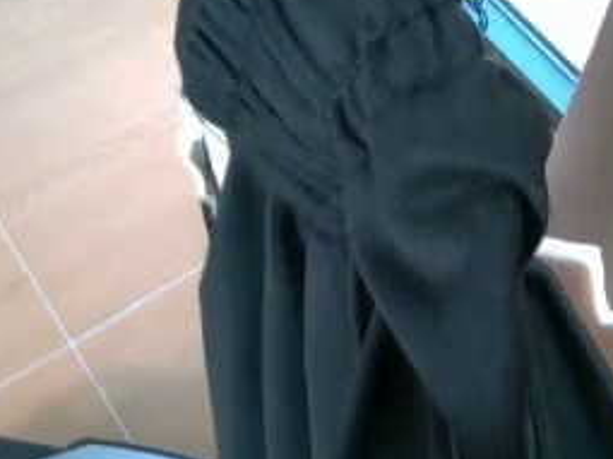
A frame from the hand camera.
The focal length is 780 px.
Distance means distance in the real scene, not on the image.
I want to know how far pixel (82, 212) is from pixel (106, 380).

0.32 metres.

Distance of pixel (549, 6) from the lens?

1.45 metres.

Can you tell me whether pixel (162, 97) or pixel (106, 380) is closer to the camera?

Pixel (106, 380).

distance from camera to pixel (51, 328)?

1.33 metres.

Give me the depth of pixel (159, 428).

1.24 metres.

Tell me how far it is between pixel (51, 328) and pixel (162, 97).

0.49 metres.

